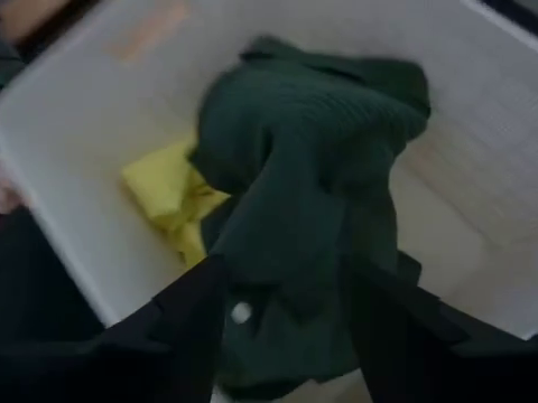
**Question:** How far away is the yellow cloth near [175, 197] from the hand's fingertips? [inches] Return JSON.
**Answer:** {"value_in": 11.4}

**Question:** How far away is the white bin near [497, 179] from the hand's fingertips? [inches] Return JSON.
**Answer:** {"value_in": 11.6}

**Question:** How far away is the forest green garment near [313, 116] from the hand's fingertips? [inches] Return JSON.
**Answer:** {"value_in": 6.0}

